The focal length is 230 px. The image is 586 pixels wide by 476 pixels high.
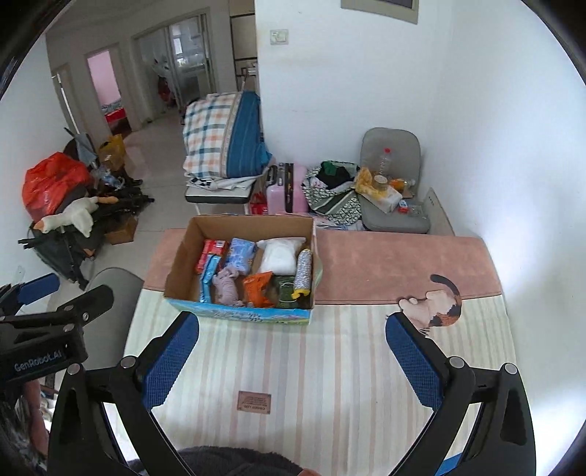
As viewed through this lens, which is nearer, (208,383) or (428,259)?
(208,383)

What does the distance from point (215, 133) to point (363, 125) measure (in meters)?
0.826

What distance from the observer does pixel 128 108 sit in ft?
9.185

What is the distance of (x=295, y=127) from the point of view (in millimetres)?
1131

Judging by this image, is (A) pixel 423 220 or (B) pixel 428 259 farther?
(A) pixel 423 220

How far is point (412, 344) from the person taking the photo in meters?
0.081

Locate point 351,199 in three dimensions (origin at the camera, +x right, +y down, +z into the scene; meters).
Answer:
(0.334, -0.273, 1.202)

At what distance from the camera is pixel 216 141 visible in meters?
1.117

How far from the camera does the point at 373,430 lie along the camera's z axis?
350 millimetres

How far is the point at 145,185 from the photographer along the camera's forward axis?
2044mm

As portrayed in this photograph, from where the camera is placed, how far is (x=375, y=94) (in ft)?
2.991

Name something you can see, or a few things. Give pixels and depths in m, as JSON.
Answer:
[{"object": "pink strip", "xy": [396, 267], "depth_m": 0.604}, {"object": "open cardboard box", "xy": [238, 313], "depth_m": 0.456}, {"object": "mauve cloth", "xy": [226, 281], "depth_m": 0.520}, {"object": "silver scrubber", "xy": [303, 270], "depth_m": 0.504}, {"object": "white pillow pack", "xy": [279, 254], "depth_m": 0.554}, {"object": "orange packet", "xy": [258, 289], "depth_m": 0.509}]

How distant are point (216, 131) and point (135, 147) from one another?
2.890m

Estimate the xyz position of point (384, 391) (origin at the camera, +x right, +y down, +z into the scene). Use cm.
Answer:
(21.1, 32.3, 40.5)

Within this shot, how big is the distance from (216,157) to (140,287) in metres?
0.846

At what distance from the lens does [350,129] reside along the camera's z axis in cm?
110.4

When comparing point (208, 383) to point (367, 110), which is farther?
point (367, 110)

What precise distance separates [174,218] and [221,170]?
82.2 cm
